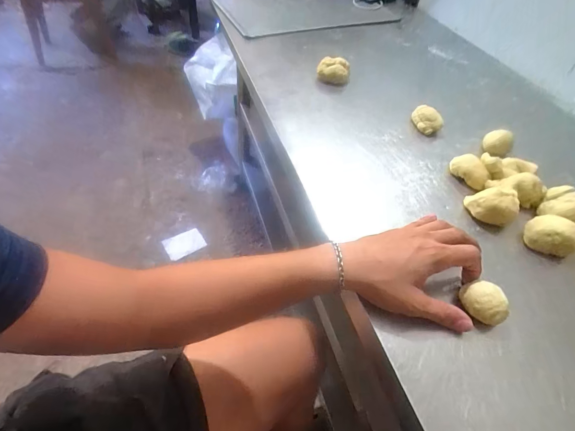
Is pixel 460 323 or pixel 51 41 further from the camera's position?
pixel 51 41

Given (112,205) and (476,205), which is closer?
(476,205)

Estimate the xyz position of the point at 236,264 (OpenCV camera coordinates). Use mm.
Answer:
(-60, 57, 386)

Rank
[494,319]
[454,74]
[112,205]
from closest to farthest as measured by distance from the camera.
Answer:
1. [494,319]
2. [454,74]
3. [112,205]

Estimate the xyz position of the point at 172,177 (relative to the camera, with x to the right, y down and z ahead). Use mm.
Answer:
(-545, -179, 1550)

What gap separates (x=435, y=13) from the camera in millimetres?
917

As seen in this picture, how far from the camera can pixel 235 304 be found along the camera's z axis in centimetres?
37.0

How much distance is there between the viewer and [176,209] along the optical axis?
137.8 centimetres

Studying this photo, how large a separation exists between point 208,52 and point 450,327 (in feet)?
3.999

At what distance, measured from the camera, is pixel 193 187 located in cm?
150.8

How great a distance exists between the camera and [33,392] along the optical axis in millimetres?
413

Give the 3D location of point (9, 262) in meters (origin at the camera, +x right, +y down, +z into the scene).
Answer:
(-0.219, 0.037, 0.254)

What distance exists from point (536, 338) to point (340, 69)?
0.514 meters

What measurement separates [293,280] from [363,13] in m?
0.845

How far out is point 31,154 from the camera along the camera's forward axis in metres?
1.558

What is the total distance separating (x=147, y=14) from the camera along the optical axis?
2186 mm

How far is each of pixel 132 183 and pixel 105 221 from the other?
0.962ft

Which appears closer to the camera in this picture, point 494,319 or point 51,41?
point 494,319

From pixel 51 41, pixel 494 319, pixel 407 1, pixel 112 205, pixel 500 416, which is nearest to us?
pixel 500 416

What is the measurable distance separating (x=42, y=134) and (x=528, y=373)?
2067 millimetres

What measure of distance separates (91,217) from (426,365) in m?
1.320

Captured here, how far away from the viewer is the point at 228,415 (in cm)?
46.4

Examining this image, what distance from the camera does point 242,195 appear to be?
1484 millimetres
